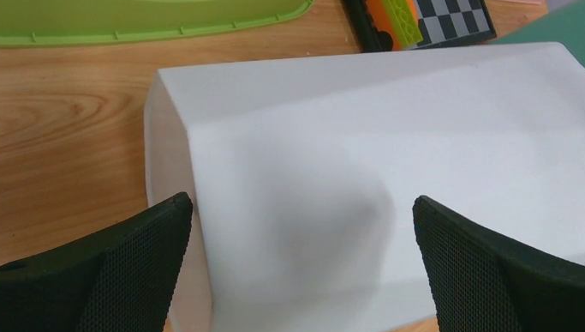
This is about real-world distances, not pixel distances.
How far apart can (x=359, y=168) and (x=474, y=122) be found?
0.08 m

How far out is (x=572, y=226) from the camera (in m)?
0.22

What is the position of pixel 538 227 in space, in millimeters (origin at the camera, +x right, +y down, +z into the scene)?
(139, 35, 204)

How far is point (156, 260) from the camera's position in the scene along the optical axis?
11.7 cm

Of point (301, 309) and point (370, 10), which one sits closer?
point (301, 309)

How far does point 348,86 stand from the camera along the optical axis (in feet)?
0.61

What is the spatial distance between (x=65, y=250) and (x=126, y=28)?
8.96 inches

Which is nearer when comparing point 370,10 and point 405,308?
point 405,308

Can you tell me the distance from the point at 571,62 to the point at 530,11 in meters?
0.62

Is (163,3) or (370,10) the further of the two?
(370,10)

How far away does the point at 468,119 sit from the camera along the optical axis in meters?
0.20

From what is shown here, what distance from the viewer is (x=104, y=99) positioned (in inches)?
10.47

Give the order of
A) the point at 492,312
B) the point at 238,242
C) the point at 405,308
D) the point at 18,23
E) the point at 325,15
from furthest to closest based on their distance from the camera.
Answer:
1. the point at 325,15
2. the point at 18,23
3. the point at 405,308
4. the point at 238,242
5. the point at 492,312

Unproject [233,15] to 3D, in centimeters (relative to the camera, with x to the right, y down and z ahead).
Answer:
(-5.1, -13.1, 31.9)

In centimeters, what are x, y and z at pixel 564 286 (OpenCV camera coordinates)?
(4.7, 2.1, 6.2)

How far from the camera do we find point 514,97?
217mm

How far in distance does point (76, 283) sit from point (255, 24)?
31.1 centimetres

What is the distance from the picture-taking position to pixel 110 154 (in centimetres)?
26.2

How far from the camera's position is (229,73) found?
0.18 m

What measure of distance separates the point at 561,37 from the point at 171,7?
0.46 metres

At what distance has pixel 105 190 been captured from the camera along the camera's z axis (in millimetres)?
257

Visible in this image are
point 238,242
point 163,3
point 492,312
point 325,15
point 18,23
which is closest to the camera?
point 492,312

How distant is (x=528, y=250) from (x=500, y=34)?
68.6cm
